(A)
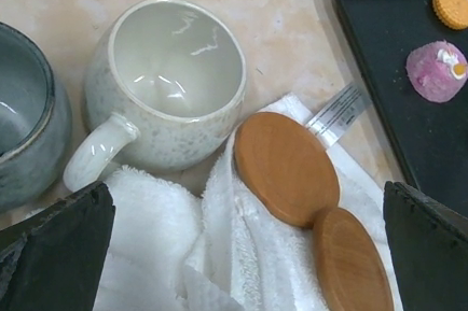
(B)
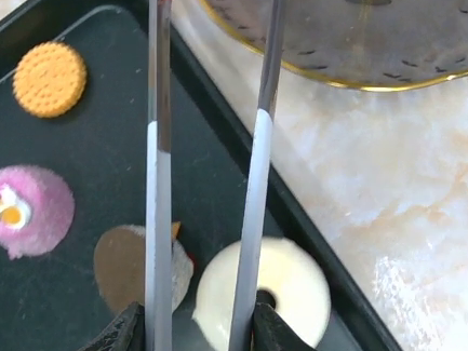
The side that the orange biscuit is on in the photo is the left.
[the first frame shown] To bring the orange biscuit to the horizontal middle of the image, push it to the left.
